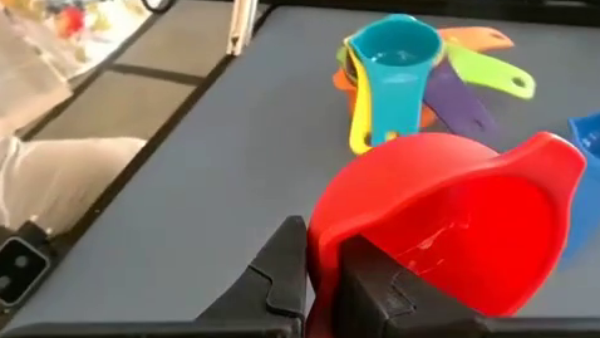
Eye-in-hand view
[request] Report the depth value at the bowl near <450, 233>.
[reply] 12.1 centimeters
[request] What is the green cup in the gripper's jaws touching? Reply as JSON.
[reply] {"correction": "The cup in the gripper's jaws is red, not green.", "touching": "the black gripper jaws"}
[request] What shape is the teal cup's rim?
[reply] The teal cup's rim is round.
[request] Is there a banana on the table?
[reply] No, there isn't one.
